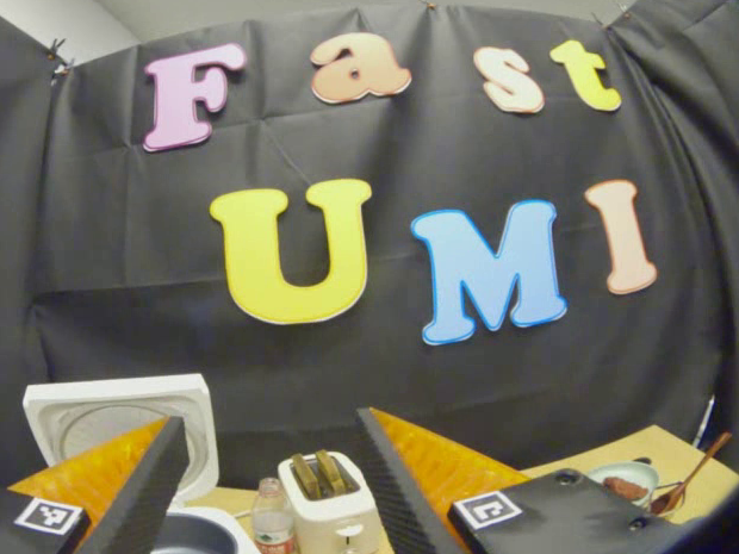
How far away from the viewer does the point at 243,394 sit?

Close to 79.0 cm.

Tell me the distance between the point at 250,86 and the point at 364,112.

That's roughly 31.4 cm.

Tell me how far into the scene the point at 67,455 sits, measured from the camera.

The camera is 34.9 cm from the point at 67,455.

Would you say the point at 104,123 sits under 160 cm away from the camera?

yes

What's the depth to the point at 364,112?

The point at 364,112 sits about 85.8 cm away.

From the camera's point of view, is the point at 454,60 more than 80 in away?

no

